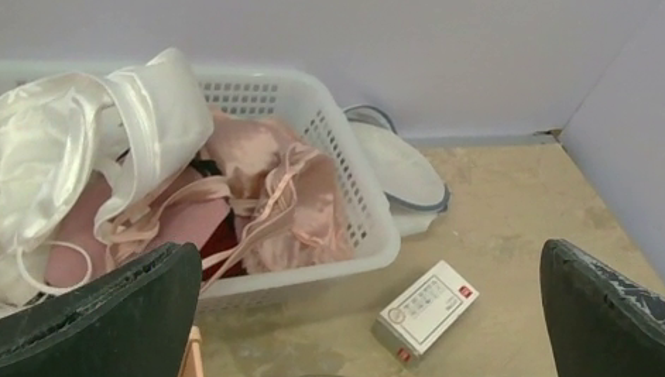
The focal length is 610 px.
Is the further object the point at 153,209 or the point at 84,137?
the point at 153,209

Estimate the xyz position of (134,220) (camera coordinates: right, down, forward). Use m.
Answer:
(-0.151, 0.024, 0.491)

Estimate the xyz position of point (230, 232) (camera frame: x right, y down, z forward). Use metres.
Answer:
(-0.081, 0.035, 0.511)

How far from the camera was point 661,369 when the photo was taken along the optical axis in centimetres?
7.9

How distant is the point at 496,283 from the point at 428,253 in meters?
0.09

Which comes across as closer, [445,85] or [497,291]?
[497,291]

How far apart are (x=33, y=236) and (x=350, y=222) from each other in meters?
0.28

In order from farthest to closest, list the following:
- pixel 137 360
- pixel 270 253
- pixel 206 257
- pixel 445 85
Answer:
1. pixel 445 85
2. pixel 270 253
3. pixel 206 257
4. pixel 137 360

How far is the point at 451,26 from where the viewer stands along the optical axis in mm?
706

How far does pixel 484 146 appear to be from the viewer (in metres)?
0.87

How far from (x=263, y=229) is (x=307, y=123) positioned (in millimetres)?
223

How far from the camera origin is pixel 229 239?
0.51 meters

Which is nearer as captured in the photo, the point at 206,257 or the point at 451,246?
the point at 206,257

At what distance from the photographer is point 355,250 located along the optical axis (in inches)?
23.23

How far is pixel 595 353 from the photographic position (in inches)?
4.15

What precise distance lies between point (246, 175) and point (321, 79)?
0.699ft

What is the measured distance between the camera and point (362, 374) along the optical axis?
1.883 ft

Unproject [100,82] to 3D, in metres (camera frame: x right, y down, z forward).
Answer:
(-0.163, -0.076, 0.447)

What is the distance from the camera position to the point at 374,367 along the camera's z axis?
582mm

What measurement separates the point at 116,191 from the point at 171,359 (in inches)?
14.14

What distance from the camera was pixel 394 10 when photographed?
0.66 m

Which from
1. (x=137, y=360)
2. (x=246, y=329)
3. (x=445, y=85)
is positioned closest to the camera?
(x=137, y=360)

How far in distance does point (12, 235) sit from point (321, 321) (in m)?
0.28
